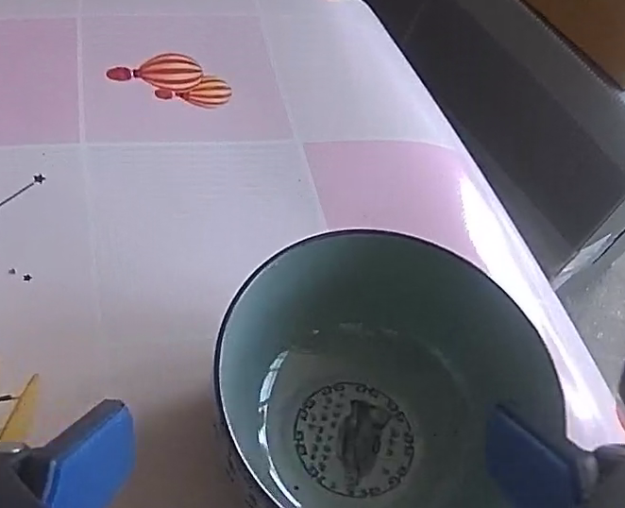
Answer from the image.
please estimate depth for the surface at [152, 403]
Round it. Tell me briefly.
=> 9 in.
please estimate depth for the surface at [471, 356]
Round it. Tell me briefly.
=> 9 in.
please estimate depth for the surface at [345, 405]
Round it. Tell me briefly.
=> 10 in.
